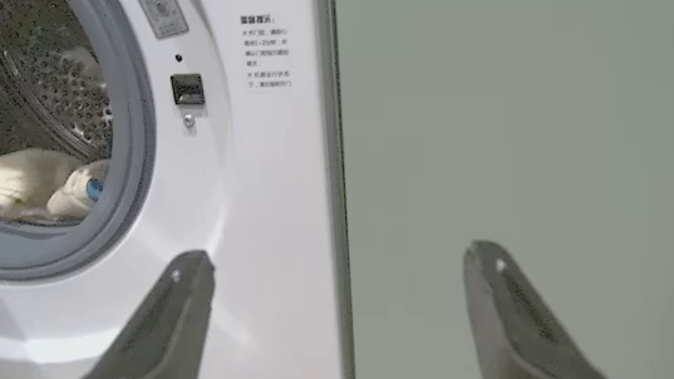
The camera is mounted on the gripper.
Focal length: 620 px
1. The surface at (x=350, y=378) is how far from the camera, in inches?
20.9 in or so.
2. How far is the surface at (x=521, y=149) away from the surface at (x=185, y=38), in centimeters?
Estimated: 23.9 cm.
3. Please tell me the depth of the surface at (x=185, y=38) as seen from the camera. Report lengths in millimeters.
Around 420 mm.
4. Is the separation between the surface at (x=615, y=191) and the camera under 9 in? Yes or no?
No
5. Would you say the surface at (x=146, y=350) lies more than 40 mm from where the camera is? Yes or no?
Yes
